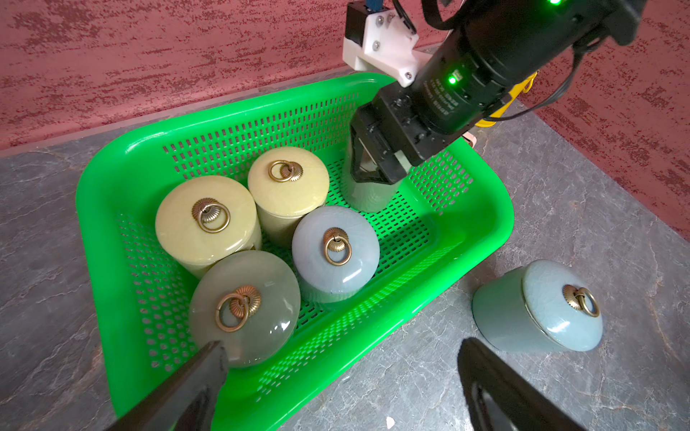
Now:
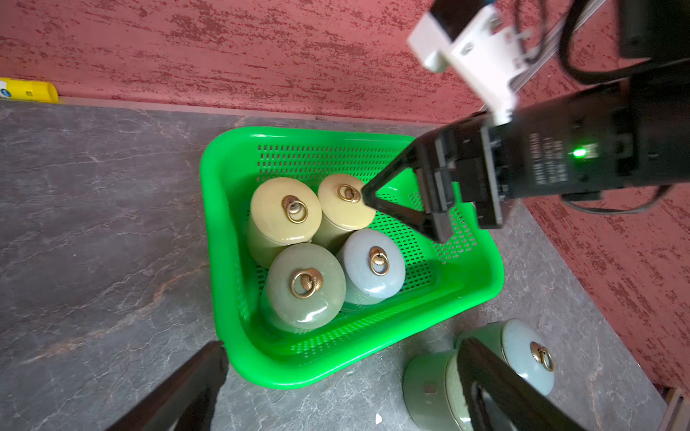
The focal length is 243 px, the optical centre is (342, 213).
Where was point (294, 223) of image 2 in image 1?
[213, 234]
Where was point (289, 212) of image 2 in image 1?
[203, 222]
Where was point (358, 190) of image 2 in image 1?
[298, 162]
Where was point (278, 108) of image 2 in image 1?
[211, 93]
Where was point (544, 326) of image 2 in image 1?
[580, 249]
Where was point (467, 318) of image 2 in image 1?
[482, 270]
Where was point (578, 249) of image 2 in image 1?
[610, 144]
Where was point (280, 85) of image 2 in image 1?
[199, 65]
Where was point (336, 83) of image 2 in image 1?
[266, 39]
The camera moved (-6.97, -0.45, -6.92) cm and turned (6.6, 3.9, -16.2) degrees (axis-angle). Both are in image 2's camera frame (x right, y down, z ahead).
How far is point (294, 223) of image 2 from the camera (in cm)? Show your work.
Same point in image 1: (213, 234)
Lens distortion: small
Without the rotation = (213, 234) rotated by (-6.6, -3.9, 16.2) degrees = (185, 222)
Parallax in x = 185 - 294 = -109 px
Pixels from centre = 185 - 342 = -157 px
Depth = (focal length * move right - pixels from centre * move ahead) / parallax = (243 * (-6.97) - (-157) * (-6.92)) / (-109) = (-1693.71 - 1086.44) / (-109) = -2780.15 / (-109) = 25.5 cm
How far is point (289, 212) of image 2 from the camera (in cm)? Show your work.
Same point in image 1: (203, 222)
Lens distortion: small
Without the rotation = (203, 222) rotated by (-6.6, -3.9, 16.2) degrees = (179, 207)
Parallax in x = 179 - 289 = -110 px
Pixels from centre = 179 - 342 = -163 px
Depth = (focal length * move right - pixels from centre * move ahead) / parallax = (243 * (-6.97) - (-163) * (-6.92)) / (-110) = (-1693.71 - 1127.96) / (-110) = -2821.67 / (-110) = 25.7 cm
